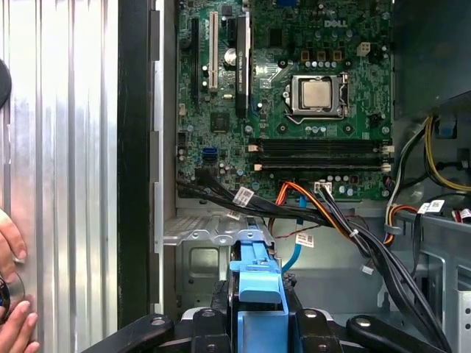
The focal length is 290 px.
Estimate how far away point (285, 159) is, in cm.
32.2
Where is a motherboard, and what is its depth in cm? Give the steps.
Location: (285, 99)
Opposite edges: (178, 100), (391, 100)
Apparent span = 391 - 178 = 213 px
Physical span ≈ 24.4 cm
Distance from the camera = focal length × physical span / apparent span = 290 × 24.4 / 213 = 33.2 cm
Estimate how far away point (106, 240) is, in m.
0.35
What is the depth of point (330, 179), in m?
0.32
